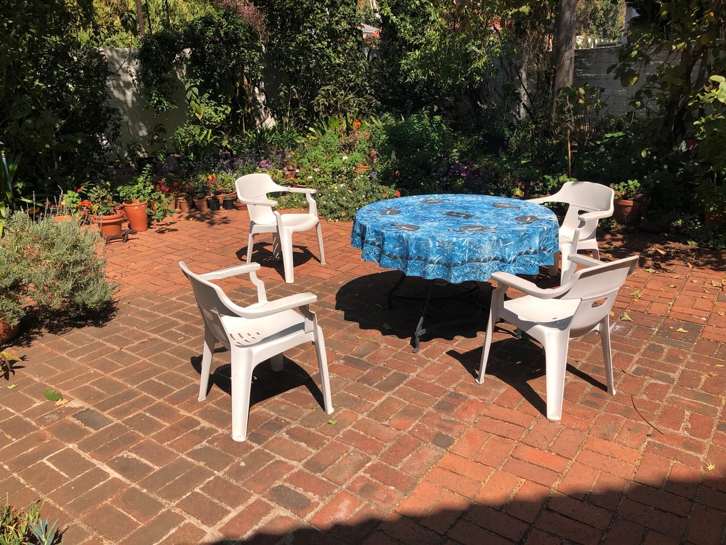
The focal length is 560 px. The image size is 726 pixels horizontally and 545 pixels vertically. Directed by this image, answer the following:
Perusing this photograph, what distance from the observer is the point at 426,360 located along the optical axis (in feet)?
12.8

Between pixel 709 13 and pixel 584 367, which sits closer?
pixel 584 367

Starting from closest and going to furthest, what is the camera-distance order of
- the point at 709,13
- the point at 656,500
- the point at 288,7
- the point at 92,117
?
1. the point at 656,500
2. the point at 709,13
3. the point at 92,117
4. the point at 288,7

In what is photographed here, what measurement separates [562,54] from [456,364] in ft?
19.4

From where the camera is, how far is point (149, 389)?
3.63 m

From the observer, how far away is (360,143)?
9.53 meters

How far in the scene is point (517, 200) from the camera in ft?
15.6

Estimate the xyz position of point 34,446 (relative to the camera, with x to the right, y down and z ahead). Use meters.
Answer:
(-1.81, 0.96, 3.06)

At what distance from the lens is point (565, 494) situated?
262cm

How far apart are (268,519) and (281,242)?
3.30 metres

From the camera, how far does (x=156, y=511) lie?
8.44ft

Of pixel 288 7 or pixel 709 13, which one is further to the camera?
pixel 288 7

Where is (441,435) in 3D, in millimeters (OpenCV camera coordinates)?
(433, 898, 3080)

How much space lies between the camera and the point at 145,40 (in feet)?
29.3

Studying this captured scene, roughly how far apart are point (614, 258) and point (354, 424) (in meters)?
3.83

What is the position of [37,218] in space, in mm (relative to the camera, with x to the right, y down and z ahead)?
(-4007, -658, 6852)

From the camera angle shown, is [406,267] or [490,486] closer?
[490,486]

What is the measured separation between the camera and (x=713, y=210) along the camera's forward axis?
19.1ft

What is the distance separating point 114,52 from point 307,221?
5.79m

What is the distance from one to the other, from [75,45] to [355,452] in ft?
23.8

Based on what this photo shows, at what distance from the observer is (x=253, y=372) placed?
12.7 feet

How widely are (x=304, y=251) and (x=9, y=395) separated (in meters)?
3.47

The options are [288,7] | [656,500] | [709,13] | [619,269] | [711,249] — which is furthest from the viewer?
[288,7]
